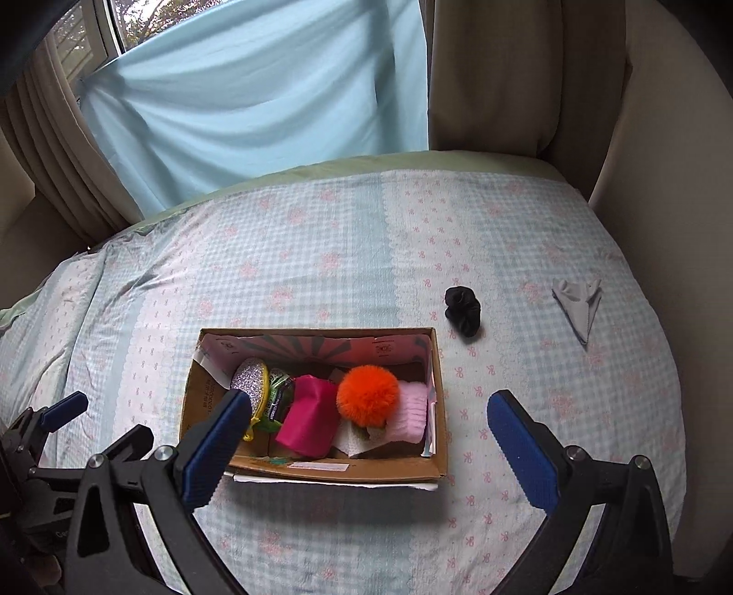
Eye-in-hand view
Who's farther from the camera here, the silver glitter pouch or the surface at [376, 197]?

the surface at [376, 197]

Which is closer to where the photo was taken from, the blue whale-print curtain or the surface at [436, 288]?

not in the image

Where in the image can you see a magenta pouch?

[309, 424]

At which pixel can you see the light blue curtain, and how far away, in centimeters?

[257, 92], 64.7 cm

